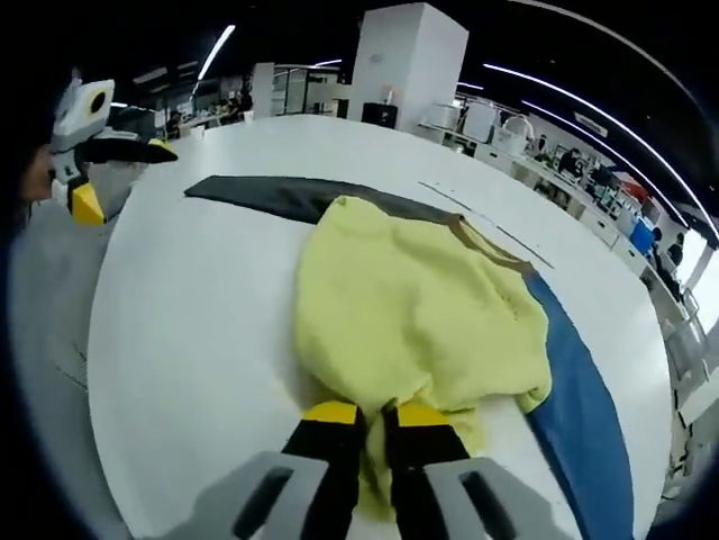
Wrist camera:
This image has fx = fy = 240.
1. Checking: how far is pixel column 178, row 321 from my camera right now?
Estimated at 0.146 m.
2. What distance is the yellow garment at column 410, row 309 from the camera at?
That's 0.152 m.
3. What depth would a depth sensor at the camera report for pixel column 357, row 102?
2.400 m from the camera.
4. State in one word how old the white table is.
Unknown
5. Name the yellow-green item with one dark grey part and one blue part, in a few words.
A long-sleeved top
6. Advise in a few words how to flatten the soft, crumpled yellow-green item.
Grip its edges and spread gently
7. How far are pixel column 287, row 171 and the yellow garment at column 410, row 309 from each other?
approx 0.389 m
